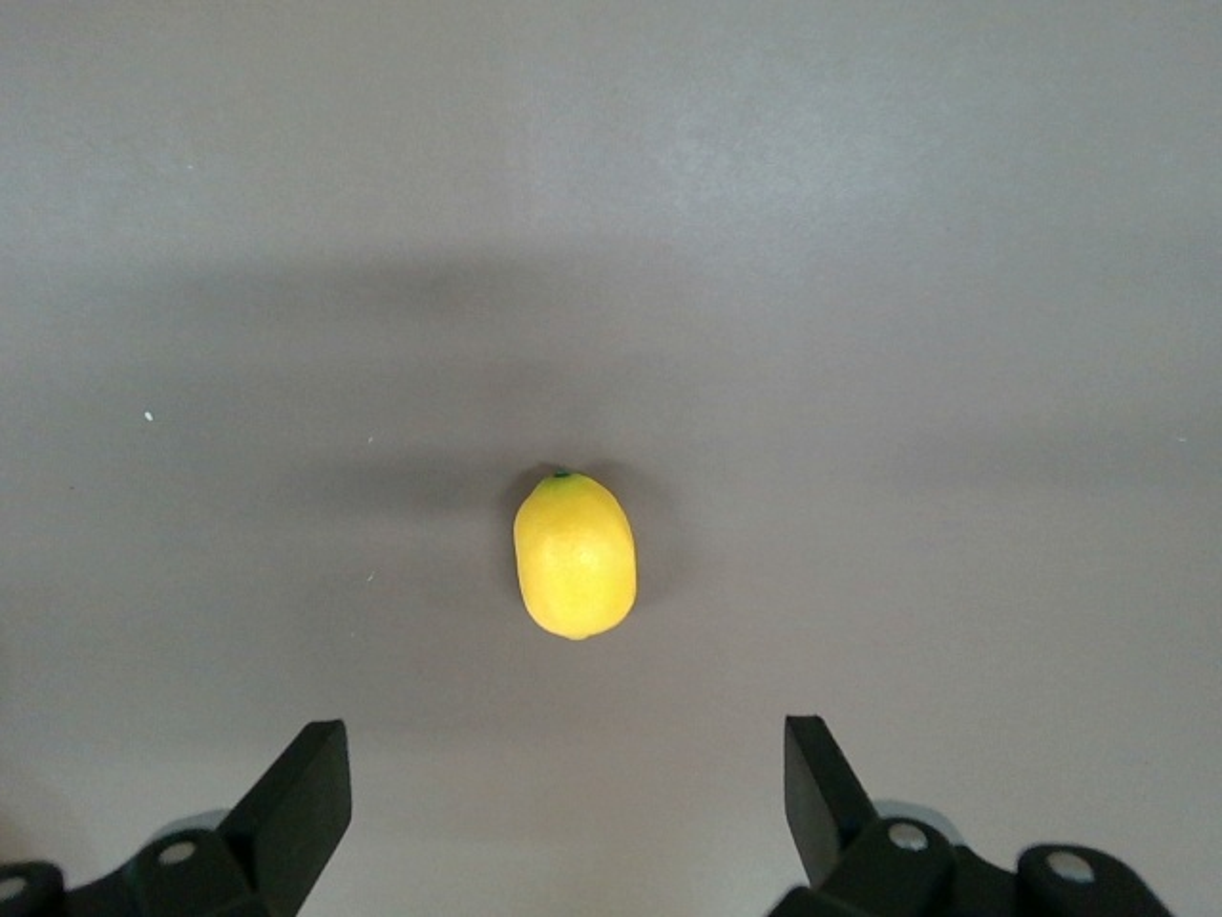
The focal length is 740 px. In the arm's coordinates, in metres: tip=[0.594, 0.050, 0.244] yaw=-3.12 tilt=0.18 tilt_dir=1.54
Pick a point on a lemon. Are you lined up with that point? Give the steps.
Lemon: at (575, 556)
Where the gripper would land: (594, 439)
Error right in the picture ~ -0.009 m
Error up in the picture ~ -0.044 m
Picture right, in the arm's axes = (cos(yaw), sin(yaw)) = (cos(-3.12), sin(-3.12)) = (-1.000, -0.022)
Picture up, in the arm's axes = (-sin(yaw), cos(yaw)) = (0.022, -1.000)
Move = error right * picture right + error up * picture up = -0.009 * (-1.000, -0.022) + (-0.044) * (0.022, -1.000) = (0.008, 0.044) m
Goal = tip + move = (0.594, 0.050) + (0.008, 0.044) = (0.602, 0.094) m
Length of the move = sqrt(0.008**2 + 0.044**2) = 0.045 m
Lined up (within 0.02 m)? 0.045 >= 0.02, so no
